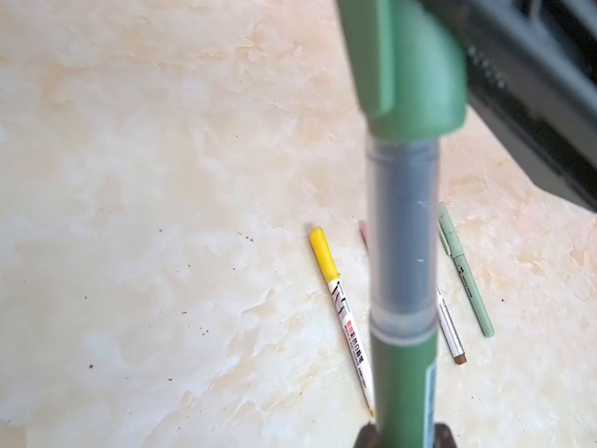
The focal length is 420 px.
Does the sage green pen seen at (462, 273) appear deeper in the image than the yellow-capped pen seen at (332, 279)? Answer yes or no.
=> yes
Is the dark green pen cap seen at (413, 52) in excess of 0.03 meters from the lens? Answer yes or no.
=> yes
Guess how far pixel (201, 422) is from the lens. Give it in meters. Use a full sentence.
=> In camera coordinates, pixel (201, 422) has a depth of 0.273 meters.
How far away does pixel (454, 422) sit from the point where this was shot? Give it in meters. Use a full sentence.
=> Relative to the camera, pixel (454, 422) sits at a depth of 0.335 meters.
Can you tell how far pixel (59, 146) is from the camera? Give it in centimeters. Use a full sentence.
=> Pixel (59, 146) appears at a camera distance of 31.3 centimeters.
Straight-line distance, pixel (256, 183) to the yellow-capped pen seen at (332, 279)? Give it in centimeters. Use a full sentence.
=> The Euclidean distance from pixel (256, 183) to the yellow-capped pen seen at (332, 279) measures 9.6 centimeters.
